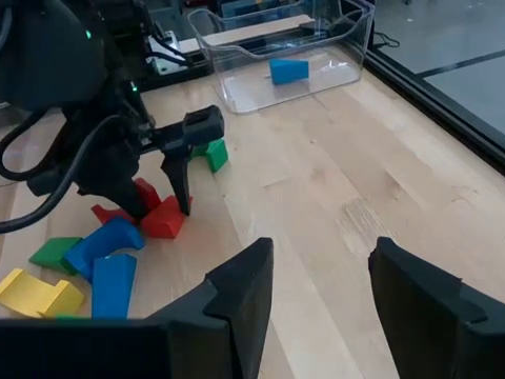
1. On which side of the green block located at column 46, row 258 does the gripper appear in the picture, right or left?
Right
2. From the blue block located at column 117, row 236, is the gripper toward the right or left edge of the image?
Right
